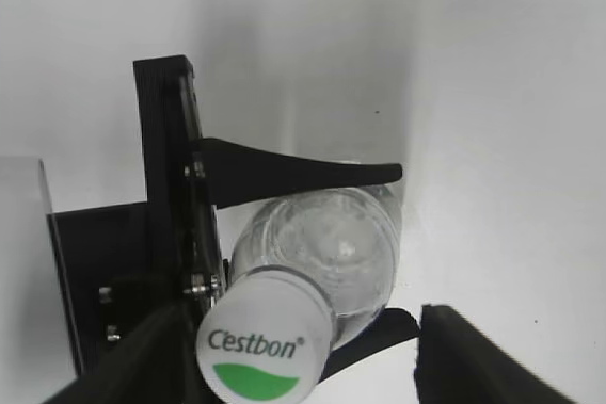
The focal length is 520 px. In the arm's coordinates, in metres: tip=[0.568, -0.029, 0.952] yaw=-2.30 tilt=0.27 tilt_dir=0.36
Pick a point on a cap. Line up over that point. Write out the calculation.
Cap: at (264, 355)
Where the gripper would land: (301, 346)
Gap right in the picture ≈ -0.008 m
Gap up in the picture ≈ -0.002 m
Picture right, in the arm's axes = (cos(yaw), sin(yaw)) = (cos(-2.30), sin(-2.30)) = (-0.666, -0.746)
Picture up, in the arm's axes = (-sin(yaw), cos(yaw)) = (0.746, -0.666)
Move = gap right × picture right + gap up × picture up = -0.008 × (-0.666, -0.746) + (-0.002) × (0.746, -0.666) = (0.004, 0.007) m
New position = tip + move = (0.568, -0.029) + (0.004, 0.007) = (0.572, -0.022) m
Length of the move = √(0.004² + 0.007²) = 0.008 m
Lined up before moving (within 0.02 m)? 0.008 < 0.02, so yes
